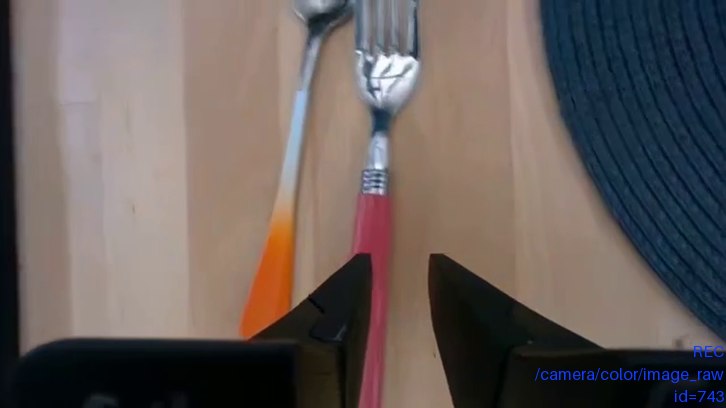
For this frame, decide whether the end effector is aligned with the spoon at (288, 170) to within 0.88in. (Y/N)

N.

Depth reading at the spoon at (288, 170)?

Somewhere near 6.2in.

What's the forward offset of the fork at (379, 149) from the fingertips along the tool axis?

The fork at (379, 149) is 2.0in ahead.

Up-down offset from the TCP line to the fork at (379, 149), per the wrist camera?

Shift 1.1in up to line up.

